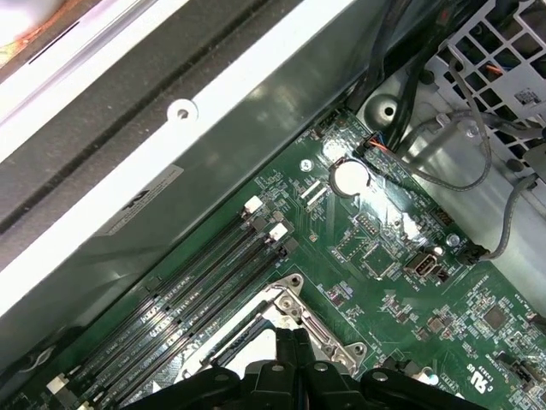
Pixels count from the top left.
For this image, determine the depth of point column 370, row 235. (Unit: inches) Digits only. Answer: 8.1
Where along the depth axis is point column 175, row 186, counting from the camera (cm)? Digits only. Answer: 11.3
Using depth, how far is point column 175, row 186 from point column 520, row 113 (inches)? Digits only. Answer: 7.7
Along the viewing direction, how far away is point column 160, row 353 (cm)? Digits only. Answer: 19.7
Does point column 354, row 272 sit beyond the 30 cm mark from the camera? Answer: no
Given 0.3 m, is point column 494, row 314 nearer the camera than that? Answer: yes
